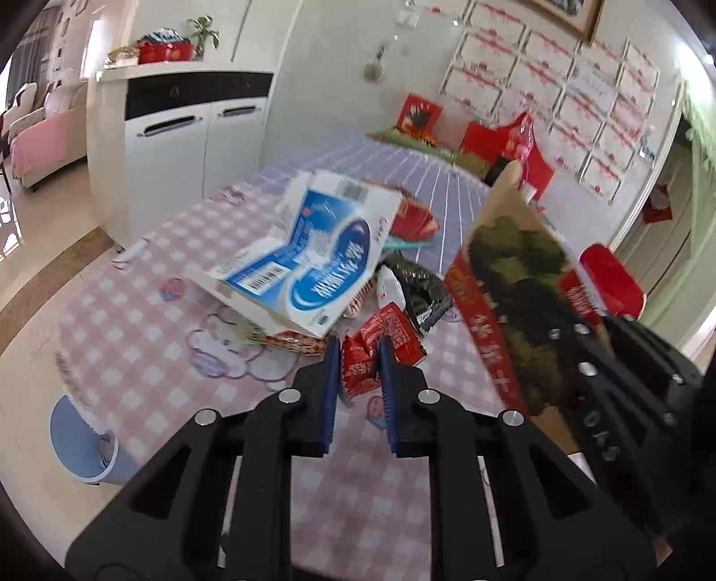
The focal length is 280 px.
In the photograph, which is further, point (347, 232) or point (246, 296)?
point (347, 232)

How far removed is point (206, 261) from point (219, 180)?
49.97 inches

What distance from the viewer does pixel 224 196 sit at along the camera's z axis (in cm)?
31.1

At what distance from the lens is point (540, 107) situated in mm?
923

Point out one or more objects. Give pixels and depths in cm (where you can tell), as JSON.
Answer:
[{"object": "pink checked tablecloth", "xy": [134, 322], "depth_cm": 15.6}, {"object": "small white bottle", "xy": [389, 286], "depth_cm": 26.2}, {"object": "bag", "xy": [515, 277], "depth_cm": 14.2}, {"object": "blue-and-white medicine box", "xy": [322, 264], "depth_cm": 25.9}, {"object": "red snack packet", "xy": [389, 333]}, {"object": "red chair", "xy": [609, 277]}]

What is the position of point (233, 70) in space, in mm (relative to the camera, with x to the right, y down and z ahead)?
(-556, -900, 869)

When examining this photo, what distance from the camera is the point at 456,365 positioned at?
23.8cm

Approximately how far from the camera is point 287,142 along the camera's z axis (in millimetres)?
1400

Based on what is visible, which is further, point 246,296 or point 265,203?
point 265,203

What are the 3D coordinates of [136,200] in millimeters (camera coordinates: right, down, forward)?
(-853, -284, 765)

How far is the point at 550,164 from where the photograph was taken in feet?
2.972

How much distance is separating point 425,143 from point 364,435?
3.544 feet

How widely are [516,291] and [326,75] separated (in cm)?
145.4

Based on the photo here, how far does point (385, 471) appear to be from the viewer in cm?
14.9

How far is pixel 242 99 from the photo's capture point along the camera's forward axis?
105.3cm

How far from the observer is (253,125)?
1.256 m

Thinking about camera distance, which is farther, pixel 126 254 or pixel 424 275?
pixel 424 275

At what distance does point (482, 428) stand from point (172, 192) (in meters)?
1.287
